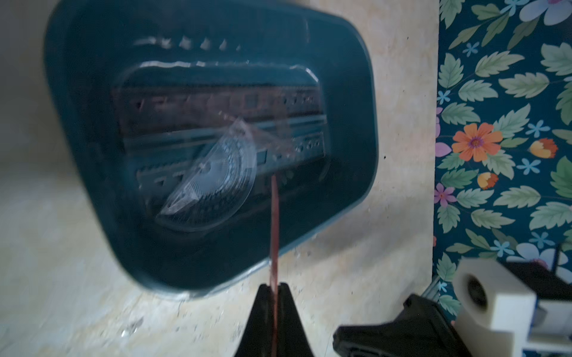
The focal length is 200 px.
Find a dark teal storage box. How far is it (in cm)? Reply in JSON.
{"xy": [126, 50], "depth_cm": 13.1}
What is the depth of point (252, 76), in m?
0.19
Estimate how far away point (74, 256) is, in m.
0.13
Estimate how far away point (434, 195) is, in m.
0.57
